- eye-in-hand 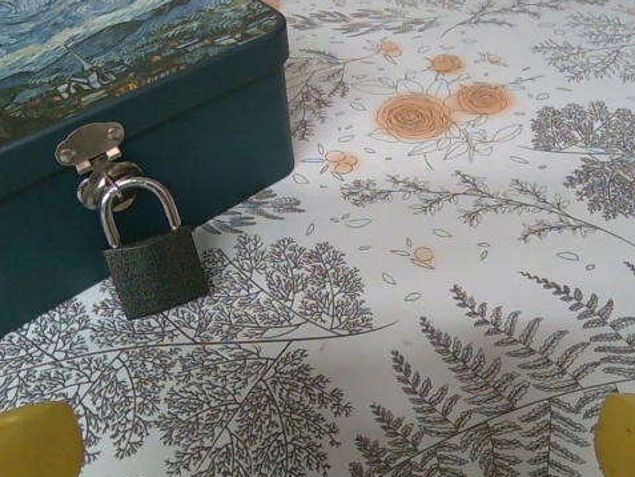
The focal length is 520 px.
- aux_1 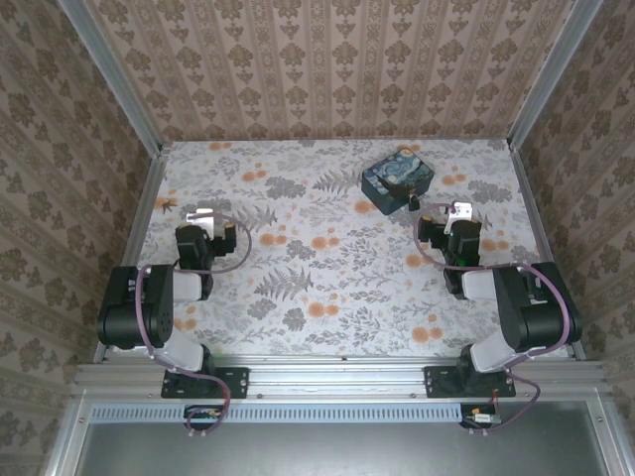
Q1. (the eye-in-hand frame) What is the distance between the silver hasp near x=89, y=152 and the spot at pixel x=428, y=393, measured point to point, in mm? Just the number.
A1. 139

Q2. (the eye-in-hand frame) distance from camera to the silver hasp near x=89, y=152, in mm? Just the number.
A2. 171

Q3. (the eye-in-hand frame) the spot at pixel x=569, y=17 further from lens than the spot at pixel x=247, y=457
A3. yes

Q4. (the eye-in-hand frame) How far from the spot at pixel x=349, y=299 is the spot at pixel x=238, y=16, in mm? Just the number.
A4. 118

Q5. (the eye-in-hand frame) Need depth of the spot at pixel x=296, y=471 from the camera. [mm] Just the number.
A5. 163

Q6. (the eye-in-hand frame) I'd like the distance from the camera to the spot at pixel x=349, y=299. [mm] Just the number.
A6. 203

